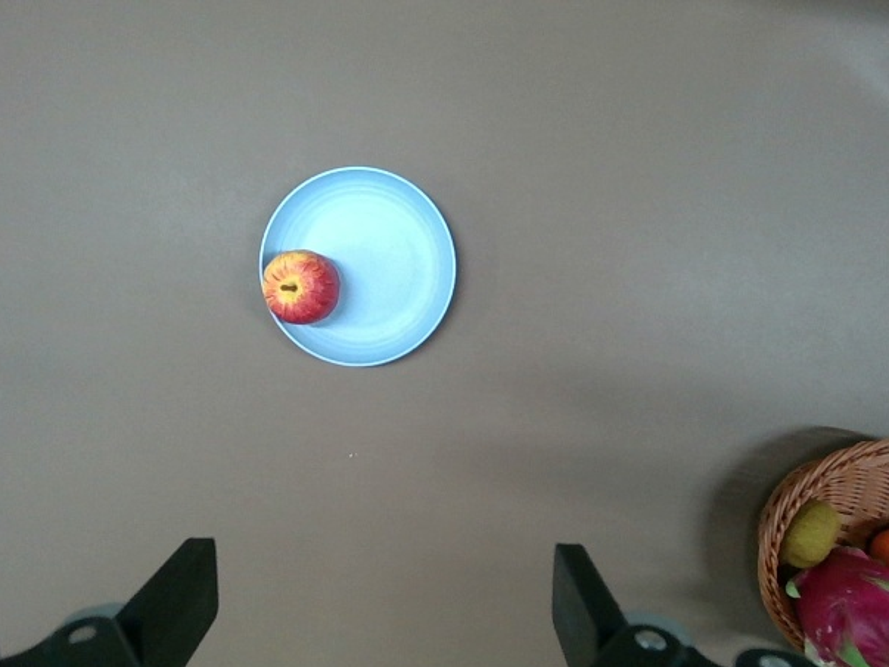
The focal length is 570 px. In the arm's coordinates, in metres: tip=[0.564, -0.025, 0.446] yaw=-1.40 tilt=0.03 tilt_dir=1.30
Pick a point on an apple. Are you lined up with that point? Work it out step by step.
Apple: at (301, 279)
Where the gripper would land: (424, 387)
Offset right in the image ≈ -0.114 m
Offset up in the image ≈ 0.112 m
Image right, in the arm's axes = (cos(yaw), sin(yaw)) = (cos(-1.40), sin(-1.40)) = (0.170, -0.985)
Image up, in the arm's axes = (-sin(yaw), cos(yaw)) = (0.985, 0.170)
Move = offset right × image right + offset up × image up = -0.114 × (0.170, -0.985) + 0.112 × (0.985, 0.170) = (0.091, 0.131) m
Target = tip + move = (0.564, -0.025) + (0.091, 0.131) = (0.655, 0.106) m
Distance to move = √(0.091² + 0.131²) = 0.160 m
Lined up (within 0.02 m)? 0.160 ≥ 0.02, so no
